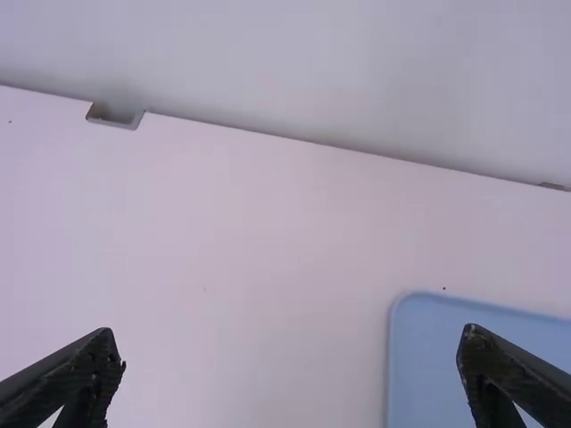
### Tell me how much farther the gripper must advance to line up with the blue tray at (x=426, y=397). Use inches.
5.7in

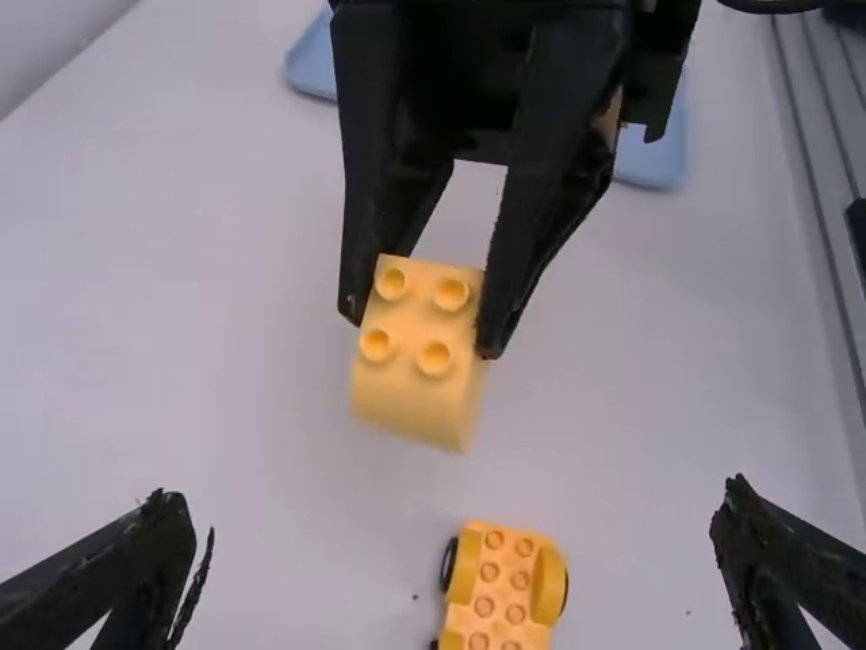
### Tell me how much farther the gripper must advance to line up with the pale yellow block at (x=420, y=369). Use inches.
1.8in

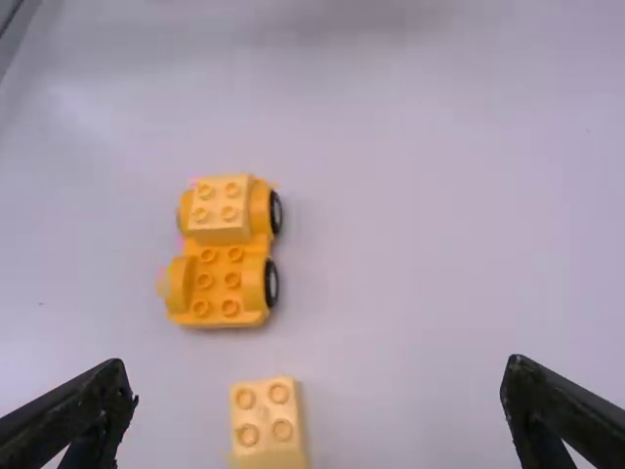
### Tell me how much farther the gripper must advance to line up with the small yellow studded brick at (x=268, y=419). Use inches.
2.1in

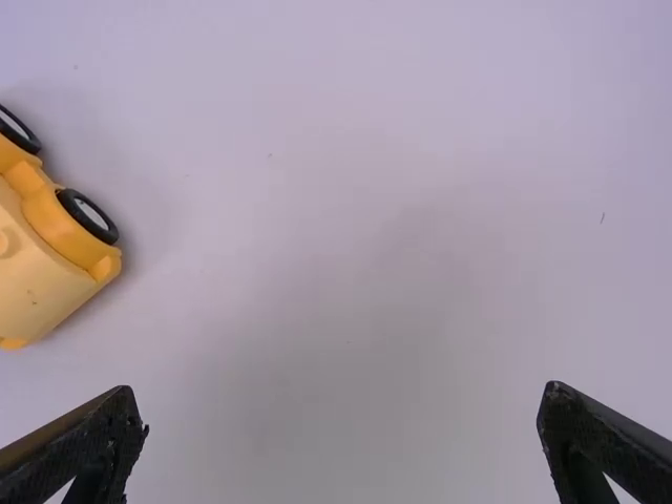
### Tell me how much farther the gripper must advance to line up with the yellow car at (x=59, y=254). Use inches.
2.2in

